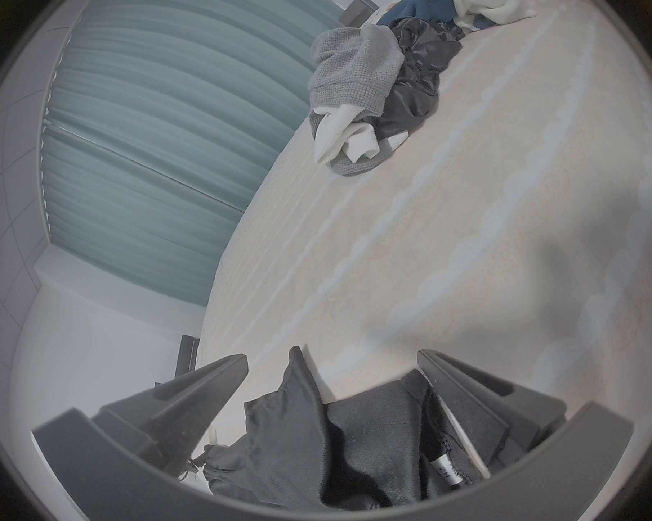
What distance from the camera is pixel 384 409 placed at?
0.320ft

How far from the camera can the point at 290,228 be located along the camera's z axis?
0.342m

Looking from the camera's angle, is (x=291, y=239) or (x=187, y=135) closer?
(x=291, y=239)

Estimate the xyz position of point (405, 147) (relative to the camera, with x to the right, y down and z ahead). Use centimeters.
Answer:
(8.6, -12.3, 17.5)

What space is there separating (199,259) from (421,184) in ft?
7.096

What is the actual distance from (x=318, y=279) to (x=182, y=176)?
1.629 m

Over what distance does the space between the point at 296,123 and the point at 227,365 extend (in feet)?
4.794

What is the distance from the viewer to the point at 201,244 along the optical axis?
1.640m

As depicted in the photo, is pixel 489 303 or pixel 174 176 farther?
pixel 174 176

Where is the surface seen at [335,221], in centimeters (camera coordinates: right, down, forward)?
(1.2, -4.9, 22.7)

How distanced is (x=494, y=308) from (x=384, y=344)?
2.92 inches

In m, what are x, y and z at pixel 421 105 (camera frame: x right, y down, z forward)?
(0.101, -0.165, 0.149)

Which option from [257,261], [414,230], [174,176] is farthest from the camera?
[174,176]

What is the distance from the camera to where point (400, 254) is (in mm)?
138

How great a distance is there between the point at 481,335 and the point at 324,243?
18.5cm

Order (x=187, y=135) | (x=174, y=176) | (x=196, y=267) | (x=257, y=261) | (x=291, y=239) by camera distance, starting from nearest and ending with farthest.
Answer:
(x=291, y=239) < (x=257, y=261) < (x=187, y=135) < (x=174, y=176) < (x=196, y=267)

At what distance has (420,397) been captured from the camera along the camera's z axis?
8.5 centimetres

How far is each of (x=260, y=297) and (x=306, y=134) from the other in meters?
0.614

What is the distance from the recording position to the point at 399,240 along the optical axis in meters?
0.143

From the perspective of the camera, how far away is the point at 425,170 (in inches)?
5.68

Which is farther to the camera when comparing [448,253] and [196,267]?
[196,267]

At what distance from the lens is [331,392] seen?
0.136 meters

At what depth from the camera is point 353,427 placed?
10.5 centimetres
